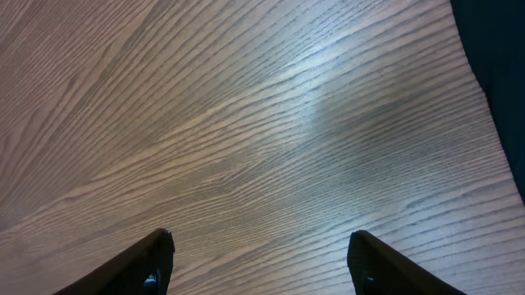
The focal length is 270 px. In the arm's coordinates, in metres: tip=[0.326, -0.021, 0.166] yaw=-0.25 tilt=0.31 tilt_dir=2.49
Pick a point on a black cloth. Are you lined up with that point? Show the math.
Black cloth: pixel (489, 19)
Where the gripper would land: (313, 129)
Error right in the picture ≈ 0.120 m
Error up in the picture ≈ 0.092 m
Picture right, in the arm's axes = (cos(yaw), sin(yaw)) = (cos(-0.25), sin(-0.25)) = (0.969, -0.247)
Picture up, in the arm's axes = (-sin(yaw), cos(yaw)) = (0.247, 0.969)
Move = error right * picture right + error up * picture up = 0.120 * (0.969, -0.247) + 0.092 * (0.247, 0.969) = (0.139, 0.060) m
New position = tip + move = (0.326, -0.021) + (0.139, 0.060) = (0.465, 0.039) m
Distance to move = sqrt(0.139^2 + 0.060^2) = 0.151 m
Lined up (within 0.02 m)? 0.151 >= 0.02, so no
